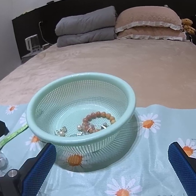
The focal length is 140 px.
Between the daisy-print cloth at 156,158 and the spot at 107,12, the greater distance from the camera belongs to the spot at 107,12.
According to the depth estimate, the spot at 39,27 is 167.4 centimetres from the camera.
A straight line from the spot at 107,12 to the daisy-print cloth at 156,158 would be 134.4 centimetres long.
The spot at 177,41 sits 100.7 centimetres from the camera.
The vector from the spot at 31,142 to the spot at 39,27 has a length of 190.9 centimetres.
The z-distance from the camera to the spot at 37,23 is 170.1 centimetres.
